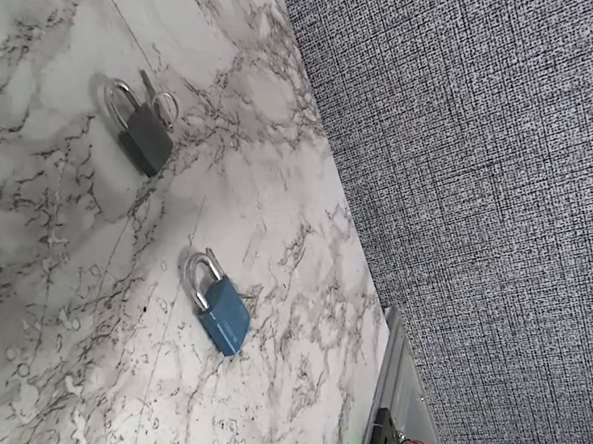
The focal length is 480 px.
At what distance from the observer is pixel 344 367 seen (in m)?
0.50

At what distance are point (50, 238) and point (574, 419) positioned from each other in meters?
0.78

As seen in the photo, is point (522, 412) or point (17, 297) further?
point (522, 412)

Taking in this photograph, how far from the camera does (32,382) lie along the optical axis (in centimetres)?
17.8

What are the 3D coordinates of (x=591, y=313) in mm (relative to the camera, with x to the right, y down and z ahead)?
(383, 118, 686)

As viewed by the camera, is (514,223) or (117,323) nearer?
(117,323)

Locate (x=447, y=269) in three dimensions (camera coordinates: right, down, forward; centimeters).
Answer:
(21.0, 6.8, 71.8)

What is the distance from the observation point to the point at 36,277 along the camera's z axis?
19.3 centimetres

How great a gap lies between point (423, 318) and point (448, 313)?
0.118 feet

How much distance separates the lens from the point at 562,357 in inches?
28.11

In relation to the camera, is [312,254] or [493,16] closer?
[312,254]

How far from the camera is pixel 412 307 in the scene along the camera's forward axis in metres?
0.75

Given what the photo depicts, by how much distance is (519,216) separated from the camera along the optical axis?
0.67m

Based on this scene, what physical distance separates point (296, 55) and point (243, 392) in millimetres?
408

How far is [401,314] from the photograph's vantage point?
2.478ft

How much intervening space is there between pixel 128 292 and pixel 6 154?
0.281ft

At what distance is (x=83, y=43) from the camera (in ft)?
0.86

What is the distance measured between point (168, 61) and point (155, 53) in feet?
0.05

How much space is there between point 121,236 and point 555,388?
0.70m

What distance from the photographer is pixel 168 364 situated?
256 millimetres

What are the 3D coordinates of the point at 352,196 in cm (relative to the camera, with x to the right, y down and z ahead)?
(7.6, -2.9, 72.4)

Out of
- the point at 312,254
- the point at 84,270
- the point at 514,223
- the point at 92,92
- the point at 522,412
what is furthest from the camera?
the point at 522,412

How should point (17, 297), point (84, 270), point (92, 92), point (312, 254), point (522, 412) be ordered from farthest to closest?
point (522, 412) > point (312, 254) > point (92, 92) > point (84, 270) > point (17, 297)
